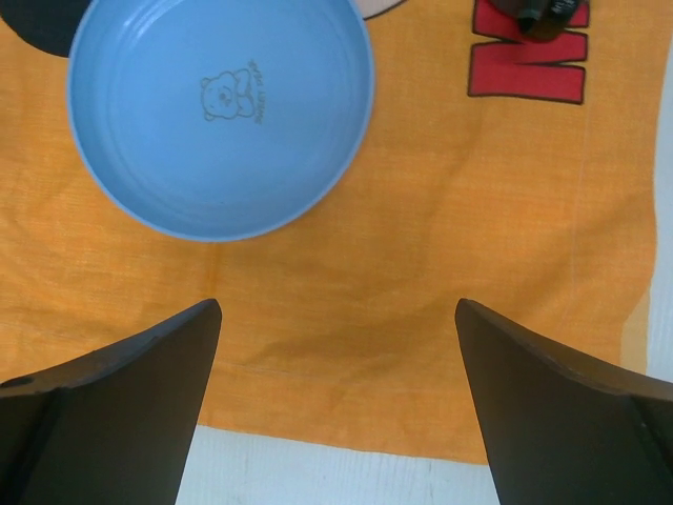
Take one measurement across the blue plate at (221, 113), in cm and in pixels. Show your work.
True size ≈ 19.2 cm
Edge pixels: (70, 120), (368, 120)
Size in the image = 368 - 70 = 298 px
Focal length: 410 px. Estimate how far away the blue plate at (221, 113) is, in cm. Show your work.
Depth = focal length · true size / size in the image = 410 · 19.2 / 298 = 26.4 cm
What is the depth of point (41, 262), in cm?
29.0
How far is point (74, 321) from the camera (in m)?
0.289
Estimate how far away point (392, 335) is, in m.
0.271
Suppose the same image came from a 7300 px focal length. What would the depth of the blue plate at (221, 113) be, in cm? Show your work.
Depth = focal length · true size / size in the image = 7300 · 19.2 / 298 = 470.3 cm
